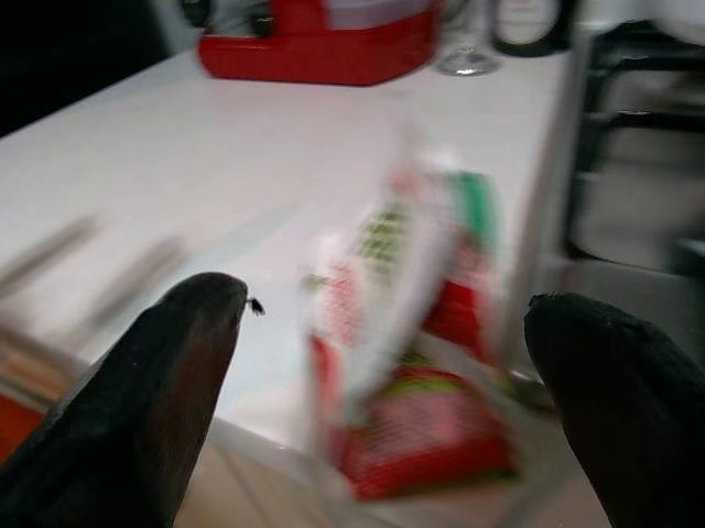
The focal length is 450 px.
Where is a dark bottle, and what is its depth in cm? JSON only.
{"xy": [530, 28], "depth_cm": 43.7}
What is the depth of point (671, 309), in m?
0.172
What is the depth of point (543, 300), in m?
0.098
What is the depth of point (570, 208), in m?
0.233
